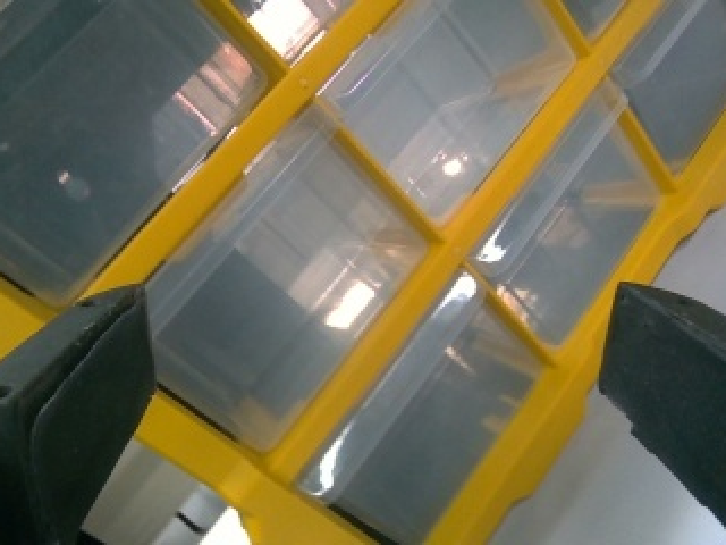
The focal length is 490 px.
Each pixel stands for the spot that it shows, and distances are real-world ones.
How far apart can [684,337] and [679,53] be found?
10.68 inches

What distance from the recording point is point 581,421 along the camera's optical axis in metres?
0.253

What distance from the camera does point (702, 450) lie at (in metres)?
0.076

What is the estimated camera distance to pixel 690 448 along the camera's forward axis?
0.257ft

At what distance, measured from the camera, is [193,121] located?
0.173 m

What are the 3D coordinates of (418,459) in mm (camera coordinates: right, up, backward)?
(25, -87, -232)

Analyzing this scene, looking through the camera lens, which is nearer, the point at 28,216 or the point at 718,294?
the point at 28,216

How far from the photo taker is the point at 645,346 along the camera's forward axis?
0.281 feet

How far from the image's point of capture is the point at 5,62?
0.474ft

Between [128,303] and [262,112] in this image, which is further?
[262,112]

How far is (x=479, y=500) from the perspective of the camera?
0.768 ft

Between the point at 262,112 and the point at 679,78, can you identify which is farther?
the point at 679,78

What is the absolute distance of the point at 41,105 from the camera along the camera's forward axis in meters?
0.151

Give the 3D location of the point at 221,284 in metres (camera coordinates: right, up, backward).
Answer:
(-0.054, -0.005, -0.183)

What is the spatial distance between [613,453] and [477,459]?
6.0 centimetres

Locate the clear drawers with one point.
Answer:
[286, 316]

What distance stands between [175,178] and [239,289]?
47mm

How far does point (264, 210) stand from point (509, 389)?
6.01 inches
